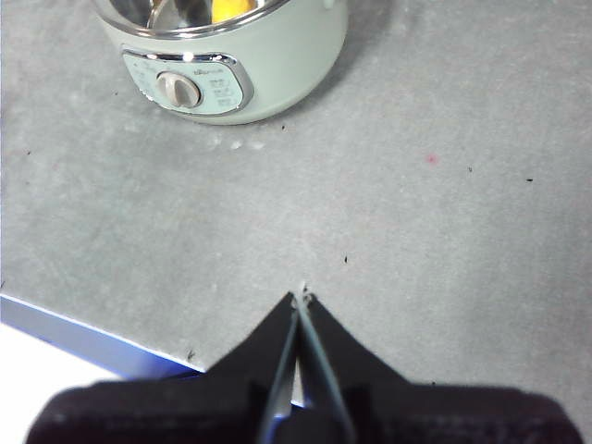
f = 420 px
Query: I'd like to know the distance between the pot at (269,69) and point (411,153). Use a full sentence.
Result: The pot at (269,69) and point (411,153) sit about 6.3 inches from each other.
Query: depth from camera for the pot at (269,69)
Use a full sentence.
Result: The distance between the lens and the pot at (269,69) is 14.9 inches.
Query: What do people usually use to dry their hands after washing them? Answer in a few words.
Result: A towel
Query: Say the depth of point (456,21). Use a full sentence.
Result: Along the camera's viewing axis, point (456,21) is 18.6 inches out.
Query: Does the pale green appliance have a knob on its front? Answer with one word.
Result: Yes
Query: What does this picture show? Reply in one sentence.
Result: A pale green electric pot with something yellow inside sits on a speckled grey surface, with a dark gripper at the bottom of the view.
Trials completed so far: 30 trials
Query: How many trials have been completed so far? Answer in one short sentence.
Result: 30 trials have been completed so far.
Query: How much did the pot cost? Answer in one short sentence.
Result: The photo can't tell us what the pot cost.
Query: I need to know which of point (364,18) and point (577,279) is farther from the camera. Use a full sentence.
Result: Between point (364,18) and point (577,279), the greater distance from the camera belongs to point (364,18).
